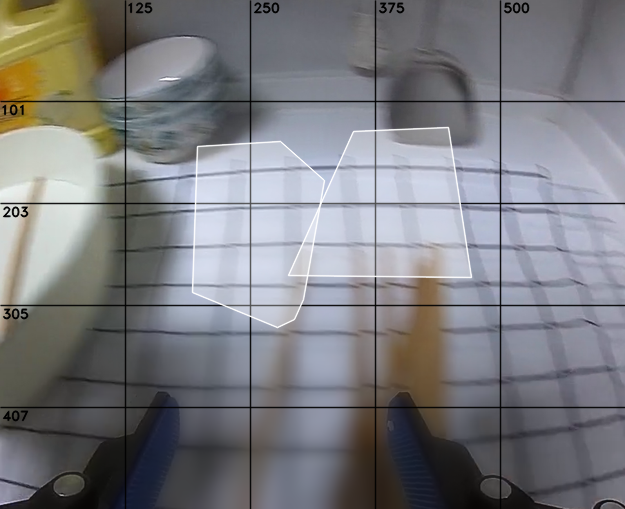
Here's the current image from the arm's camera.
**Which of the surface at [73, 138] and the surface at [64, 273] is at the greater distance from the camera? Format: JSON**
{"answer": "surface at [73, 138]"}

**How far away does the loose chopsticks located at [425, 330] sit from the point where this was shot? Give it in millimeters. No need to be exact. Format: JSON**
{"answer_mm": 275}

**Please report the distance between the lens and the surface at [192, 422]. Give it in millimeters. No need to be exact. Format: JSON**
{"answer_mm": 232}

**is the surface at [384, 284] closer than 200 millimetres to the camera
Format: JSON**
{"answer": false}

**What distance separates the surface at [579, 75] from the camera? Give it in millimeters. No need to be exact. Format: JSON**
{"answer_mm": 439}

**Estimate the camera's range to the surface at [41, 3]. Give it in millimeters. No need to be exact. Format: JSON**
{"answer_mm": 307}

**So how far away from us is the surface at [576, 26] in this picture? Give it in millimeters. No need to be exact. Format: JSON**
{"answer_mm": 401}

